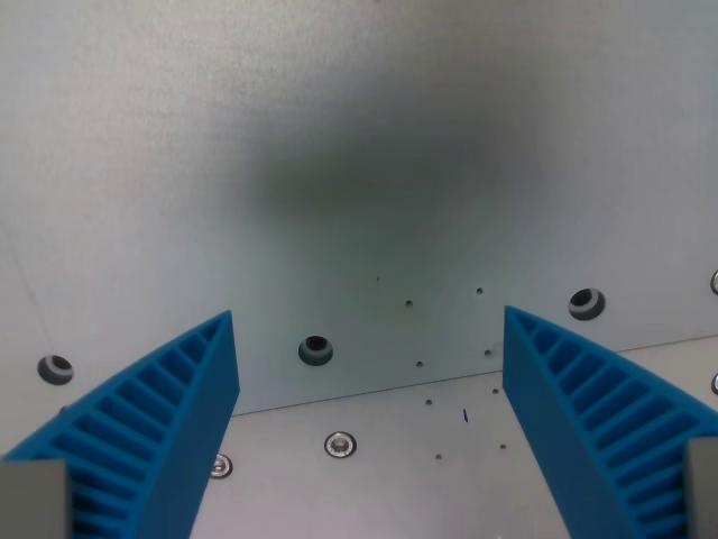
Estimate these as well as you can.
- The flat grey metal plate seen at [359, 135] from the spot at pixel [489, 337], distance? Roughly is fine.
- The distance is about 13 cm.
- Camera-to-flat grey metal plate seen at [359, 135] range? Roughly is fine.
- 31 cm or so.
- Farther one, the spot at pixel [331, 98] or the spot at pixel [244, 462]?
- The spot at pixel [244, 462], I'd say.
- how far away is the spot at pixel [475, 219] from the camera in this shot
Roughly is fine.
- Roughly 33 cm.
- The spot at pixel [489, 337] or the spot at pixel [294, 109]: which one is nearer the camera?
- The spot at pixel [294, 109], it seems.
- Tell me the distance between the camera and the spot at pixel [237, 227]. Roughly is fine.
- The depth is 33 cm.
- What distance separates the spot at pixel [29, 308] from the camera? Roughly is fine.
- Its depth is about 34 cm.
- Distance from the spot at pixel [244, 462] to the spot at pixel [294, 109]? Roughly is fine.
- Roughly 20 cm in a straight line.
